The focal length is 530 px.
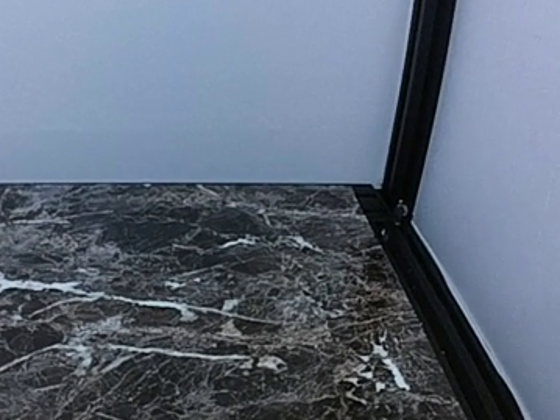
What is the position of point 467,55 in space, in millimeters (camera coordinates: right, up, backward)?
(160, 130, -424)

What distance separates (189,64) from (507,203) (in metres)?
0.290

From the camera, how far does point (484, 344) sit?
1.287 ft

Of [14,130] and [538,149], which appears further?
[14,130]

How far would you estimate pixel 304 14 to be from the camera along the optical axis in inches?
17.72

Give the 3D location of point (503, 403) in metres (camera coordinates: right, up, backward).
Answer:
(0.143, -0.123, -0.306)

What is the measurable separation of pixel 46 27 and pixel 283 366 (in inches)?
13.40

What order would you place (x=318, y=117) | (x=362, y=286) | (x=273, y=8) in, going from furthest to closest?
(x=318, y=117)
(x=273, y=8)
(x=362, y=286)

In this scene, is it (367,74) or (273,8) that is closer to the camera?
(273,8)

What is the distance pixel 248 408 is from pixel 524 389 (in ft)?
0.641

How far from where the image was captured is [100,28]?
1.394ft

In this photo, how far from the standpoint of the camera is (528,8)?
1.095 ft

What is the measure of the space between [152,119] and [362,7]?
21.8 cm

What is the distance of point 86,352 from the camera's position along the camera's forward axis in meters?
0.292

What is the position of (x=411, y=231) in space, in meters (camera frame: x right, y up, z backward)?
(0.132, -0.022, -0.528)

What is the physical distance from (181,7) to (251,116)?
0.121 m

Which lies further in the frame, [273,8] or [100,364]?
[273,8]

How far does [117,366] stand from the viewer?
0.286m

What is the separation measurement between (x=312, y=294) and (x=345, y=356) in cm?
6.0

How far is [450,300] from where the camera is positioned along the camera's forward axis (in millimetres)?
408

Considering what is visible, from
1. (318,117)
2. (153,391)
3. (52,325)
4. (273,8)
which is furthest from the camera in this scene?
(318,117)

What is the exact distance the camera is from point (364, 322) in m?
0.341

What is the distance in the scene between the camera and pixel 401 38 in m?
0.476
